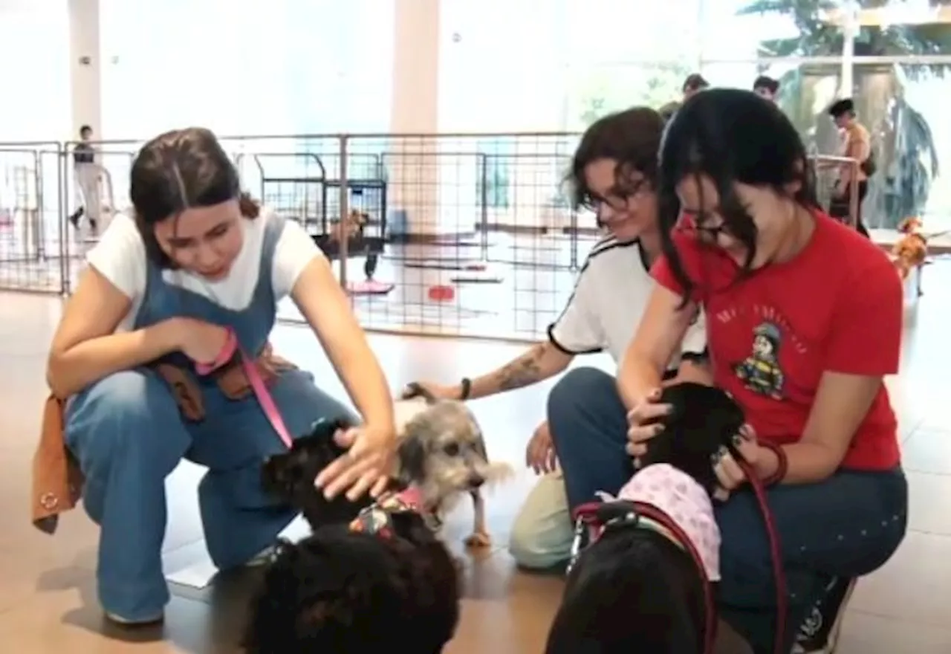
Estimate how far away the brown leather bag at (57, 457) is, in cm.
196.8
